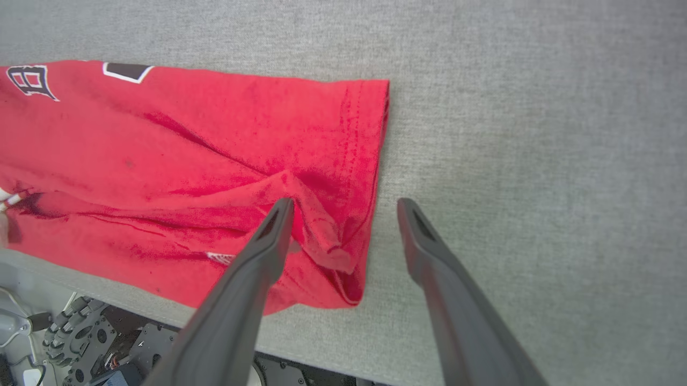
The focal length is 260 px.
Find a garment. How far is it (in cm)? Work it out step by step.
Position in the image: (156, 154)
Edges: (179, 302), (195, 70)
Size in the image = √((195 − 179)² + (302 − 70)²) = 233 px
Actual size ≈ 14.4 cm
Depth = focal length × actual size ÷ size in the image = 260 × 14.4 ÷ 233 = 16.1 cm
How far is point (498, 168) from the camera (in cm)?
12.4
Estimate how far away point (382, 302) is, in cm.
14.2
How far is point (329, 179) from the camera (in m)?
0.141
